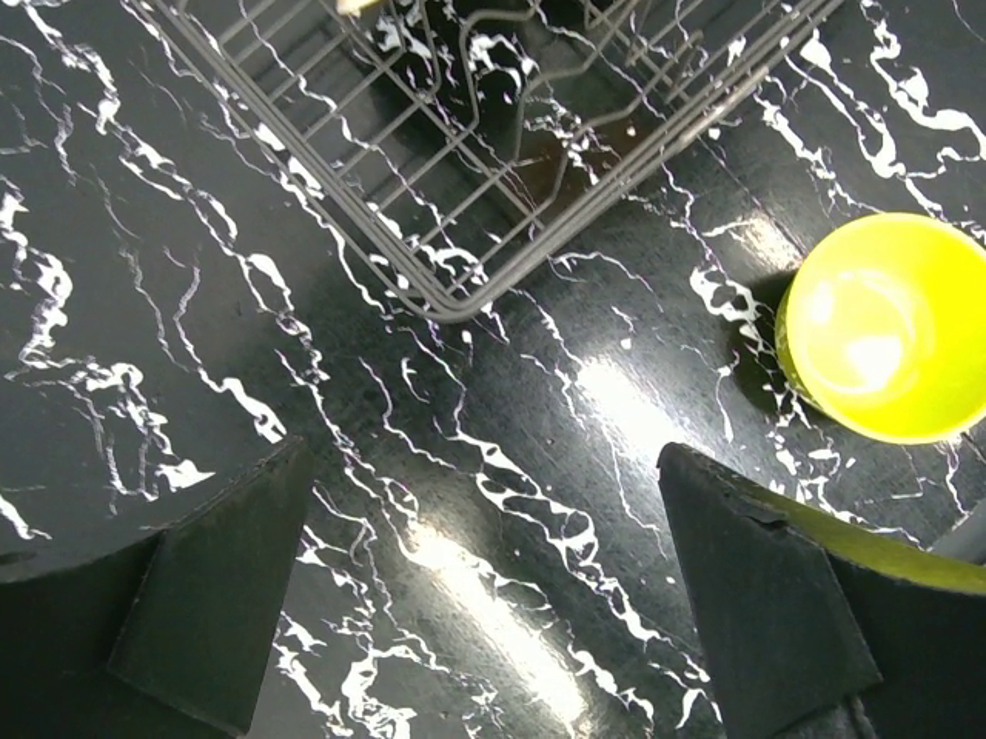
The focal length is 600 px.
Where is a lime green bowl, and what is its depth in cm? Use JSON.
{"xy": [882, 316], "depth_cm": 33.1}
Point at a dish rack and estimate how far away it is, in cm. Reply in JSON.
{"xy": [459, 134], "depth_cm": 35.3}
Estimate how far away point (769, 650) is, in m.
0.09
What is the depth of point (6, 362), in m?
0.34
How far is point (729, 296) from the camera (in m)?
0.34
